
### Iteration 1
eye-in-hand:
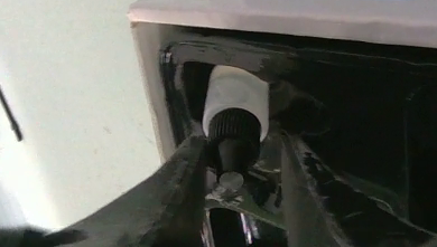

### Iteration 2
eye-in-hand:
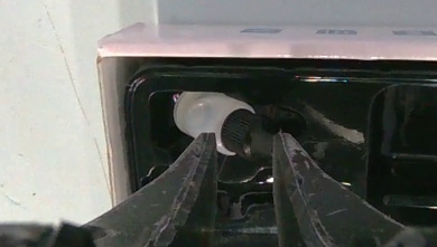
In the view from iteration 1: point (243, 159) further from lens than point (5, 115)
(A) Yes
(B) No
B
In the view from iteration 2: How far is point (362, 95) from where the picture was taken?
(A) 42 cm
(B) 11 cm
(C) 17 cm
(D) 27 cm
C

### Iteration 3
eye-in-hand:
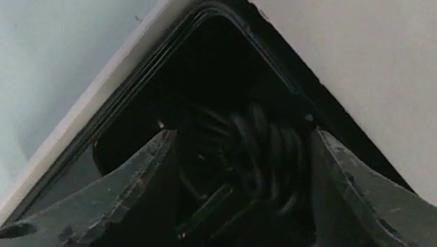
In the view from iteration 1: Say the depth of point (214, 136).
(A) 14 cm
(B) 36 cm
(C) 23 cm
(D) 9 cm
A
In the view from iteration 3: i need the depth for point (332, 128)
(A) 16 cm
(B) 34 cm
A
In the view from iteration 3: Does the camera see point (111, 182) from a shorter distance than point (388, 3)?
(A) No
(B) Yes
B
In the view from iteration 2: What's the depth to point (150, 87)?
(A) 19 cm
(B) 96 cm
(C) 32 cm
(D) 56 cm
A
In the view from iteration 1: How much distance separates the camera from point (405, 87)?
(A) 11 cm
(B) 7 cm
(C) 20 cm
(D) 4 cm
A
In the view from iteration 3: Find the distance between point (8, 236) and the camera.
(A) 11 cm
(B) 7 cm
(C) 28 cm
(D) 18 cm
B
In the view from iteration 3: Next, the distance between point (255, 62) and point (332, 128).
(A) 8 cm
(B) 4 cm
B
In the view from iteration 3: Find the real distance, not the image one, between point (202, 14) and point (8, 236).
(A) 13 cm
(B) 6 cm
A
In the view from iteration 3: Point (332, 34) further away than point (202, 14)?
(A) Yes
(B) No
B
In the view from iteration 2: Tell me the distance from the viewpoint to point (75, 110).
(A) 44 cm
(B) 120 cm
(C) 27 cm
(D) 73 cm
C
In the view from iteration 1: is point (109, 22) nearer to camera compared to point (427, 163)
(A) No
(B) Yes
A
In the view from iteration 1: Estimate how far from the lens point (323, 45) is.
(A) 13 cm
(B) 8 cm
A
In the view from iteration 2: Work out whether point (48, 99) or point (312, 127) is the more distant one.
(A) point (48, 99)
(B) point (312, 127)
A
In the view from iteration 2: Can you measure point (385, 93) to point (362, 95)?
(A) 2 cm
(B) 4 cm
B
